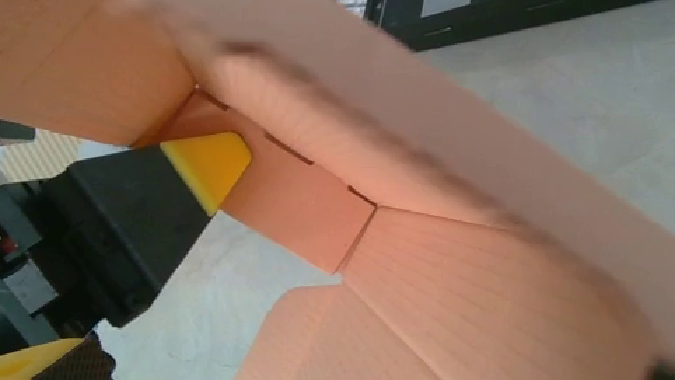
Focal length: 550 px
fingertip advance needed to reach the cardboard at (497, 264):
4.1 cm
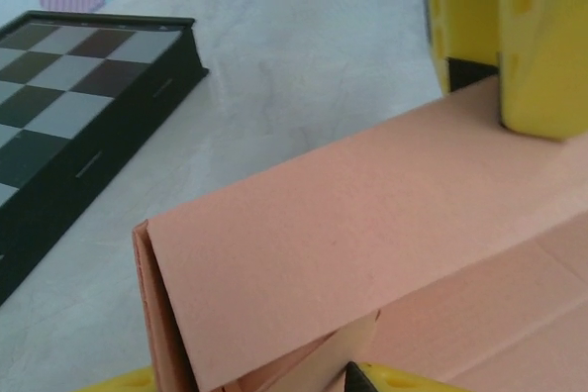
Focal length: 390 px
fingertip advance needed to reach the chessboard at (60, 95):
19.2 cm
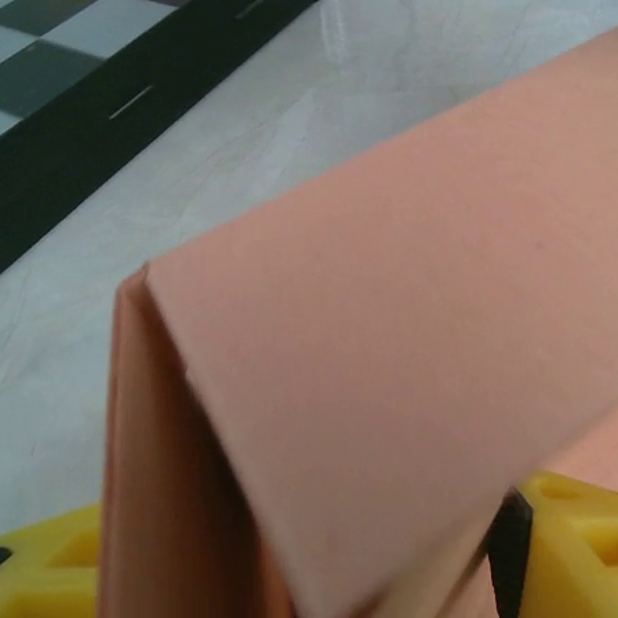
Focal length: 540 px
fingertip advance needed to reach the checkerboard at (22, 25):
18.0 cm
